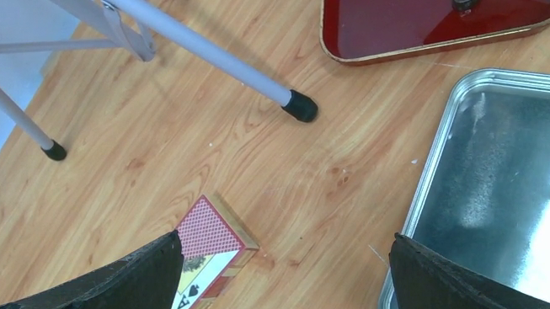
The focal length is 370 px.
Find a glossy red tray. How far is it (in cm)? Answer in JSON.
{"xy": [382, 27], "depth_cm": 28.0}
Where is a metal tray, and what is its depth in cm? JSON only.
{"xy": [524, 211], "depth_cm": 21.9}
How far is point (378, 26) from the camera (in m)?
0.28
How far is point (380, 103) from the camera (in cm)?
27.4
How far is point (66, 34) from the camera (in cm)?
48.3
